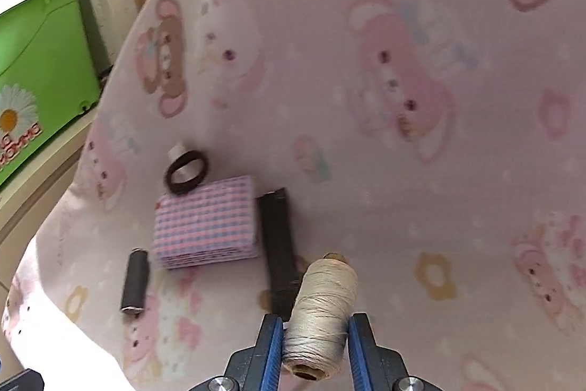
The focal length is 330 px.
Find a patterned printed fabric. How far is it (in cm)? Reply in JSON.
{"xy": [208, 225], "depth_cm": 20.2}
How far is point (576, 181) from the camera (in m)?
0.145
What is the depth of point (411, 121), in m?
0.160
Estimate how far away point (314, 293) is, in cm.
12.5
